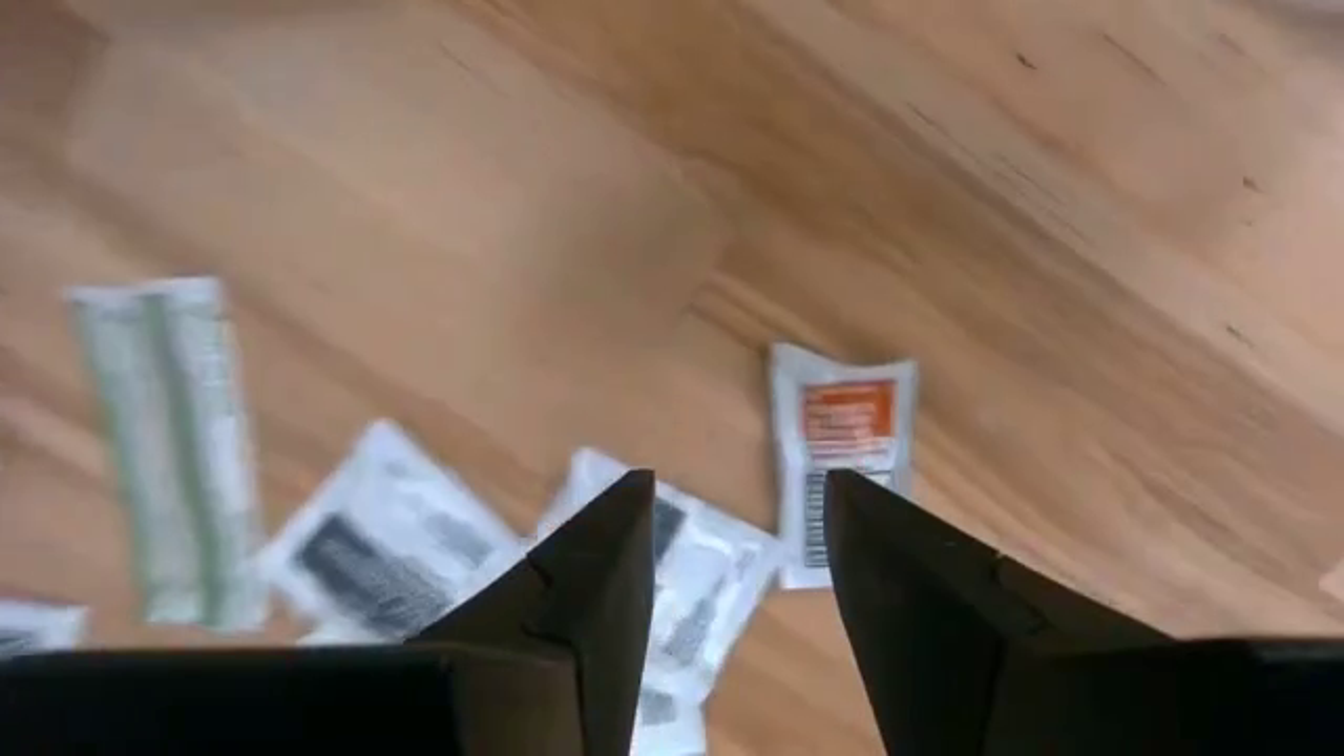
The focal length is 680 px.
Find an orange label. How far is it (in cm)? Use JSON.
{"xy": [845, 444], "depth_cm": 16.3}
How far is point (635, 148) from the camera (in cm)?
15.0
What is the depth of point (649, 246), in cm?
15.4
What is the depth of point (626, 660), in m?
0.080
